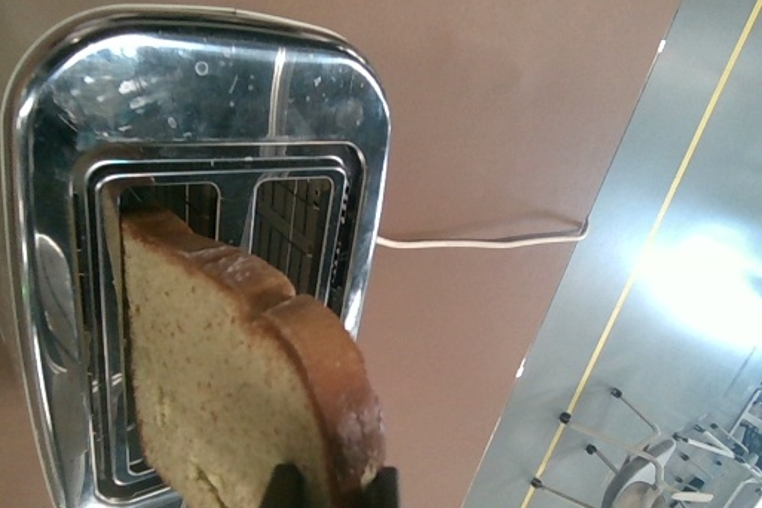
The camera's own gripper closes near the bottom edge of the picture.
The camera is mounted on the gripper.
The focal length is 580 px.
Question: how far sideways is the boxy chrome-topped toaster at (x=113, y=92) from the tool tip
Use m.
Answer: left: 0.07

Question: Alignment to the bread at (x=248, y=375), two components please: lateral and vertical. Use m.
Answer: left: 0.03 / up: 0.04

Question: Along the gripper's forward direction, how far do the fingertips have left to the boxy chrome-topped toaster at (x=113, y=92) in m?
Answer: 0.03

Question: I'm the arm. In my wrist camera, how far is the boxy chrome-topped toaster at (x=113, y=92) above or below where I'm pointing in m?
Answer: up: 0.12

